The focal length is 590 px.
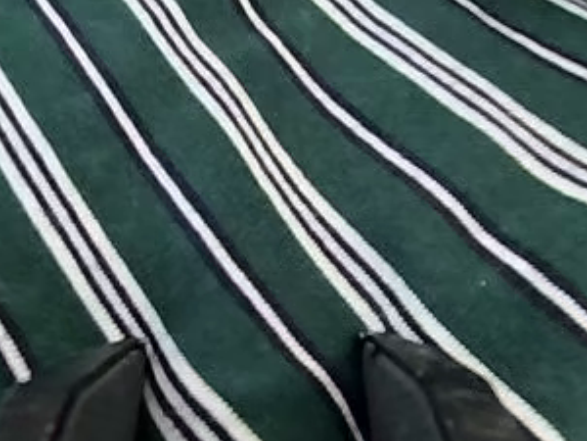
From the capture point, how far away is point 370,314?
10.2cm

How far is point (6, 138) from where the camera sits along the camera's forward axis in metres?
0.112

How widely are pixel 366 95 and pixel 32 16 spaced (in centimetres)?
7.2

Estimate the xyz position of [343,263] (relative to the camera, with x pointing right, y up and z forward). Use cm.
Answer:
(0.9, -0.8, 10.7)

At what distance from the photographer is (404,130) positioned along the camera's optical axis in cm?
12.2

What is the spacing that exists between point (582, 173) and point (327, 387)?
63 mm

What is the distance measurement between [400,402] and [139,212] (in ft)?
0.189

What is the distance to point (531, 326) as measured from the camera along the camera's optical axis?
0.327 feet

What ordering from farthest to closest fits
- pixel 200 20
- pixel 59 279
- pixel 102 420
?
1. pixel 200 20
2. pixel 59 279
3. pixel 102 420

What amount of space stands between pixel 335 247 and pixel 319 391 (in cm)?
2.6

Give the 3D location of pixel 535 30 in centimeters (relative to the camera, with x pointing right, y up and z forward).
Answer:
(5.4, 4.2, 14.0)

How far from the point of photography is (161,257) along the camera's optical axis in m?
0.104

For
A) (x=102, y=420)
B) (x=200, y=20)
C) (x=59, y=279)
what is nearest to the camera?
(x=102, y=420)

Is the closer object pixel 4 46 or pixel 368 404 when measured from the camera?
pixel 368 404

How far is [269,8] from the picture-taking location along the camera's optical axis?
140mm

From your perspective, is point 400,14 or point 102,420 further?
point 400,14

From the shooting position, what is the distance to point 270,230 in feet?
0.356

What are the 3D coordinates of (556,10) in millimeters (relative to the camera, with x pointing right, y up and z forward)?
(60, 47, 143)

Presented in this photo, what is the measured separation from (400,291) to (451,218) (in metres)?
0.017

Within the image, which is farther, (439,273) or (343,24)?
(343,24)

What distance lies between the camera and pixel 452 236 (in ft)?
0.357

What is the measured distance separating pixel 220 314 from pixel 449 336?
0.039 m

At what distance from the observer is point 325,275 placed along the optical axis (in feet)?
0.345
